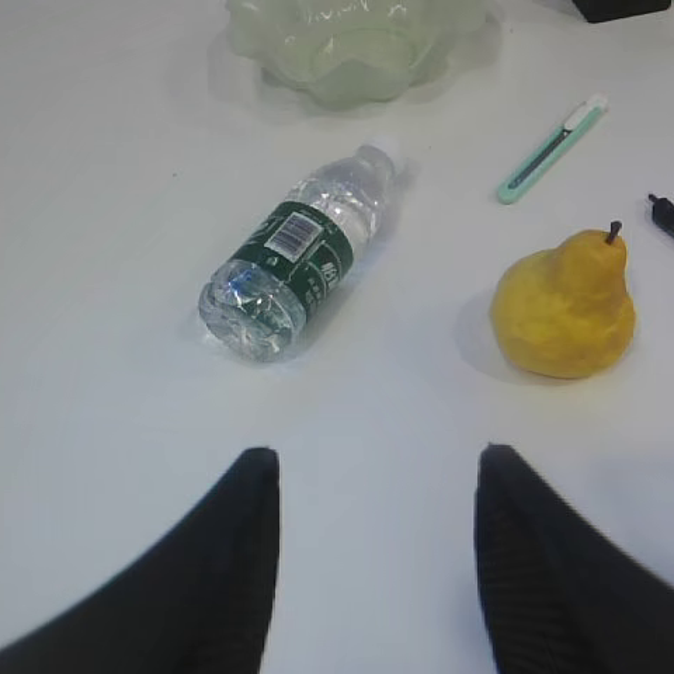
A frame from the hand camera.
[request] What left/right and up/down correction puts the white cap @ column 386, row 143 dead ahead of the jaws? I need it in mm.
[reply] 10 to the right and 13 up
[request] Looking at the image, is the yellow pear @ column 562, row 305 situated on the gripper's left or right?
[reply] right
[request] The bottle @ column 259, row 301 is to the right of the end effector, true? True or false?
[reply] false
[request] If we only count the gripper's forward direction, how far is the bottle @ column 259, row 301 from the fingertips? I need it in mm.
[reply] 256
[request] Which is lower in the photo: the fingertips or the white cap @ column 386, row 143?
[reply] the fingertips
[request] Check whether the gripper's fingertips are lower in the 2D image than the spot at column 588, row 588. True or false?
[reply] false
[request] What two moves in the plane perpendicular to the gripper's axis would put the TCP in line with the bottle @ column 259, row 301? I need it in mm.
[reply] 62 to the left and 57 down
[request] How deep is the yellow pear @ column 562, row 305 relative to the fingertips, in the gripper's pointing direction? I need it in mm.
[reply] 225
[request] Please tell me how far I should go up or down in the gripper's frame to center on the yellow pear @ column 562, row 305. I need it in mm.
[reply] 48 down
